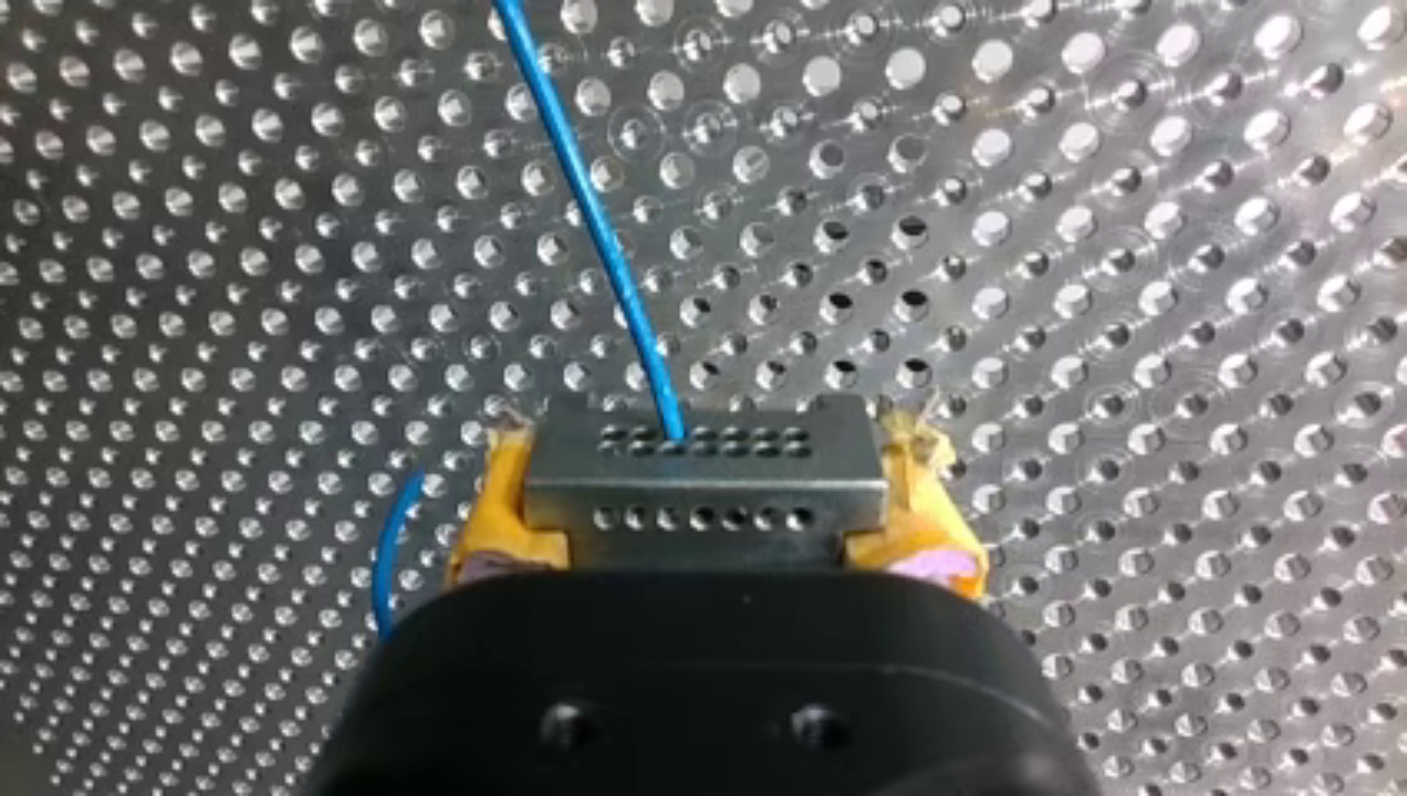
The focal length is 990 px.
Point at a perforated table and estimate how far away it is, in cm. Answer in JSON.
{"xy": [1076, 250], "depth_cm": 24.9}
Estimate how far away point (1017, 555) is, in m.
0.295
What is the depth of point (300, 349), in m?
0.323
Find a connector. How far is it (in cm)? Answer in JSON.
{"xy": [698, 452], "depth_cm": 12.4}
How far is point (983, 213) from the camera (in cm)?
25.1
